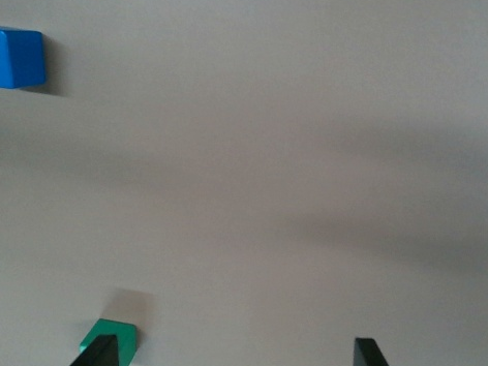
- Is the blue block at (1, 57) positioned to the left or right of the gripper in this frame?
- Left.
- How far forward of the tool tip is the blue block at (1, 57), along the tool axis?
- 20.4cm.
